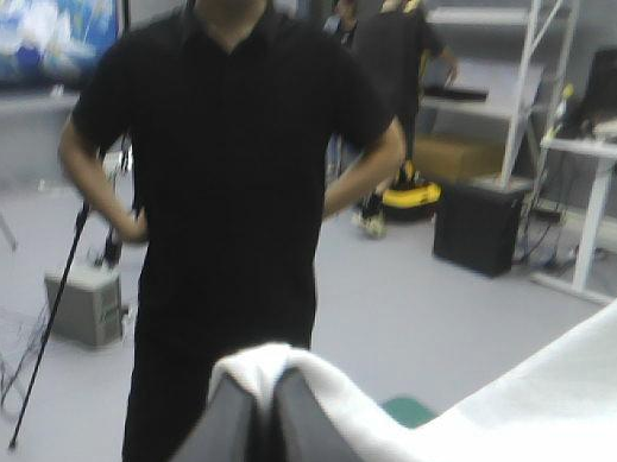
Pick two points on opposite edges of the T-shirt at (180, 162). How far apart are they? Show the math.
Actual size ~ 53.3 cm
Edges: (75, 124), (321, 213)
Apparent size = sqrt((321 - 75)**2 + (213 - 124)**2) = 262 px
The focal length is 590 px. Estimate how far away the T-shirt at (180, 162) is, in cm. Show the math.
Distance from the camera = focal length * actual size / apparent size = 590 * 53.3 / 262 = 120.0 cm
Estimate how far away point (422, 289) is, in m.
3.417
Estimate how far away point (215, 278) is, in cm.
121.5
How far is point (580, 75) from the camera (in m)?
4.027
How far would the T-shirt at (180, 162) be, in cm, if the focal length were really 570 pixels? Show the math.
Distance from the camera = focal length * actual size / apparent size = 570 * 53.3 / 262 = 116.0 cm
